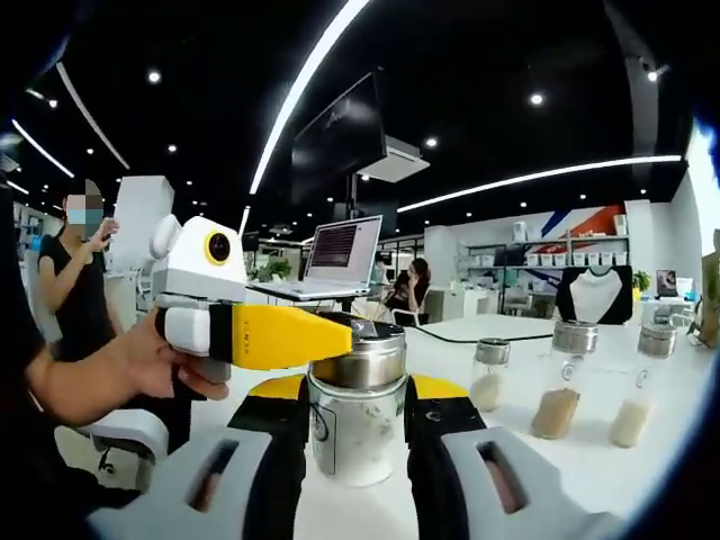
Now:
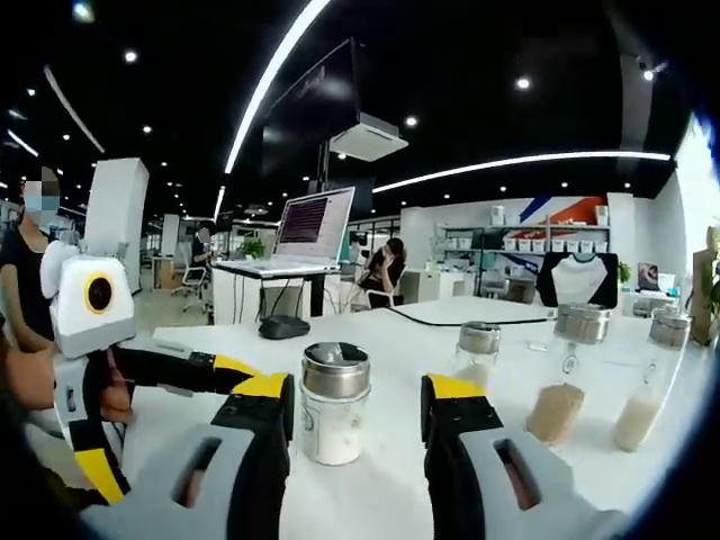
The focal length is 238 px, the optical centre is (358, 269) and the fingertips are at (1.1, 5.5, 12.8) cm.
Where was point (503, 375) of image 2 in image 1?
[513, 382]
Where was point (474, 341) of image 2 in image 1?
[487, 354]
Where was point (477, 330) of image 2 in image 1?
[489, 345]
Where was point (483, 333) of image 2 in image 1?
[494, 347]
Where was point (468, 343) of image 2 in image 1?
[483, 356]
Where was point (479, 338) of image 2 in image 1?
[491, 351]
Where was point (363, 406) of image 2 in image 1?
[396, 406]
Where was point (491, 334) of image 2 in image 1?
[501, 348]
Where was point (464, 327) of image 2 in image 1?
[479, 343]
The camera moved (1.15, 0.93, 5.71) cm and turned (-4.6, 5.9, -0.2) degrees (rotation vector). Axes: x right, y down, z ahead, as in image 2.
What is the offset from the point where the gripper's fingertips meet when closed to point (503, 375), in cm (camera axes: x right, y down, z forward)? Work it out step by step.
Match in image 1: (513, 382)
Lens distortion: too large to triangulate
Estimated depth ≈ 26.4 cm
Right of the camera ≈ 20.4 cm
Down from the camera ≈ 14.8 cm
Offset = (right, down, depth) − fingertips = (20.4, 14.8, 26.4) − (1.1, 5.5, 12.8) = (19.3, 9.3, 13.6) cm
Is that point where the fingertips would close? no
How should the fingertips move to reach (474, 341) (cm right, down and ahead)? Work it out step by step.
Match in image 1: (487, 354)
Lens distortion: too large to triangulate
Estimated depth ≈ 19.8 cm
Right of the camera ≈ 10.9 cm
Down from the camera ≈ 6.8 cm
Offset = (right, down, depth) − fingertips = (10.9, 6.8, 19.8) − (1.1, 5.5, 12.8) = (9.8, 1.3, 7.0) cm
Is that point where the fingertips would close? no
